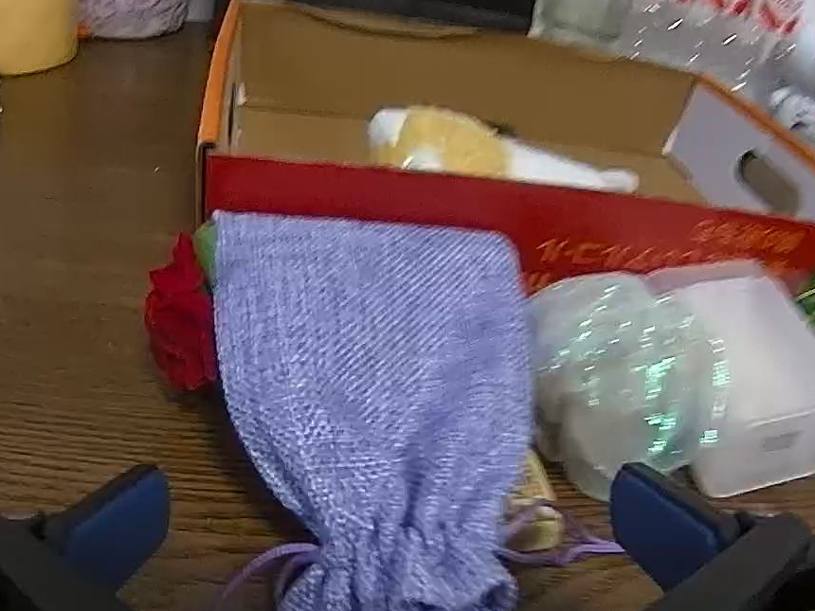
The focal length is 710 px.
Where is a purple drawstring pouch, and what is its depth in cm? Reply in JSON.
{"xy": [376, 382], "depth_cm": 18.0}
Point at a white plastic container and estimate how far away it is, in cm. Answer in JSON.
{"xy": [764, 382], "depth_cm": 21.2}
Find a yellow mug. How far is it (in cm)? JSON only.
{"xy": [17, 13], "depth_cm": 41.4}
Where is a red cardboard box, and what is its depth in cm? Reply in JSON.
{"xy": [545, 231], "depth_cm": 24.5}
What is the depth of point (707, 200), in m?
0.45
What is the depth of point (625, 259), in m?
0.26
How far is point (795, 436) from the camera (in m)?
0.21
